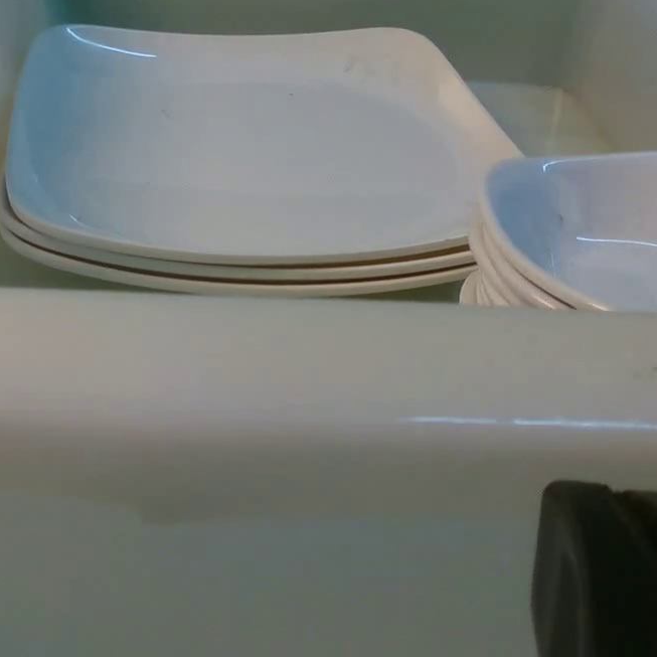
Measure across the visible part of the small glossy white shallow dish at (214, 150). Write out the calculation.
Actual span ≈ 23.3 cm
Edge pixels: (9, 144), (516, 149)
Apparent span = √((516 − 9)² + (149 − 144)²) = 507 px
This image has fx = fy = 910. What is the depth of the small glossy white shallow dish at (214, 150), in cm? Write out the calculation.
Depth = focal length × actual span ÷ apparent span = 910 × 23.3 ÷ 507 = 41.8 cm
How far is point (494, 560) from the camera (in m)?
0.139
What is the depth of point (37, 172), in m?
0.388
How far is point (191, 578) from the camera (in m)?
0.154
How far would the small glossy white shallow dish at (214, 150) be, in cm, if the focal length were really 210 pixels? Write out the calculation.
Depth = focal length × actual span ÷ apparent span = 210 × 23.3 ÷ 507 = 9.7 cm
